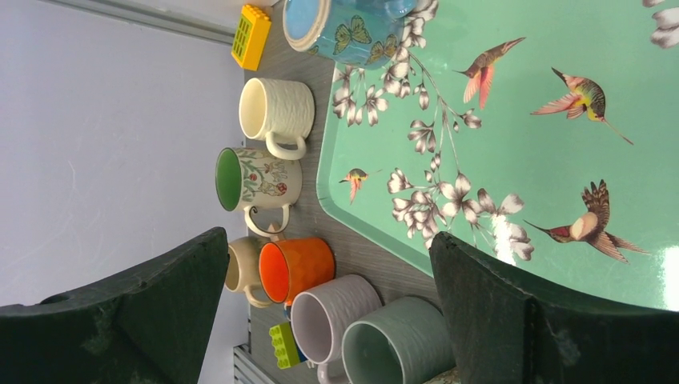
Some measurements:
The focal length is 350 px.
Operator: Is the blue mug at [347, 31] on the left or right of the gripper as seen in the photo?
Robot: Right.
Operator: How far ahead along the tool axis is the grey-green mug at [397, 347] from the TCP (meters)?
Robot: 0.018 meters.
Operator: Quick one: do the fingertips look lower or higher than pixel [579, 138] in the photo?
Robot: Lower.
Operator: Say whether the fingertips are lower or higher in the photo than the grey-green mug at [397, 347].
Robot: Higher.
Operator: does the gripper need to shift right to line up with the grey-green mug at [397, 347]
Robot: Yes.
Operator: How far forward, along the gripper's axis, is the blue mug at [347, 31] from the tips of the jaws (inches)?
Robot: 10.9 inches.
